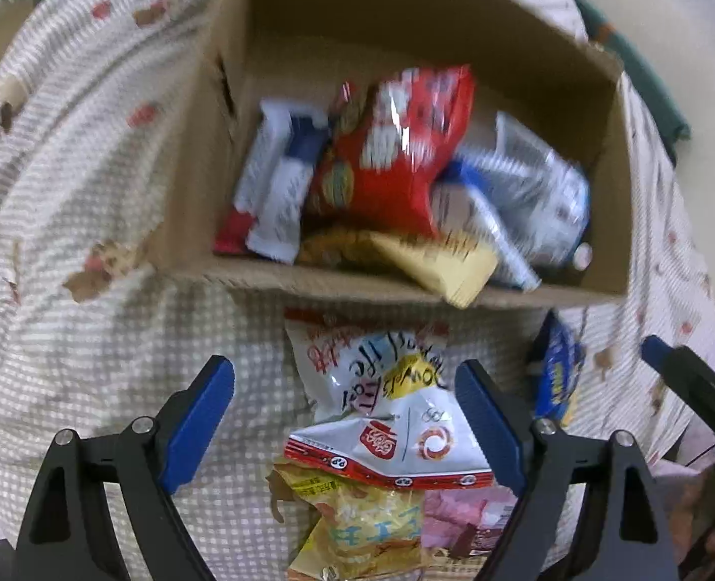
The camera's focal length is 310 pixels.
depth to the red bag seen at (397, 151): 12.5 centimeters
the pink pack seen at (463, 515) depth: 17.5 centimeters
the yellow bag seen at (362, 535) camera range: 11.7 centimeters
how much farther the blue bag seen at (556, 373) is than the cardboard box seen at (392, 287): 5.6 centimeters
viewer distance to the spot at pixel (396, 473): 12.1 centimeters
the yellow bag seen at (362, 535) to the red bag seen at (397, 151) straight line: 18.0 centimeters
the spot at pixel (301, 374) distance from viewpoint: 16.3 centimeters
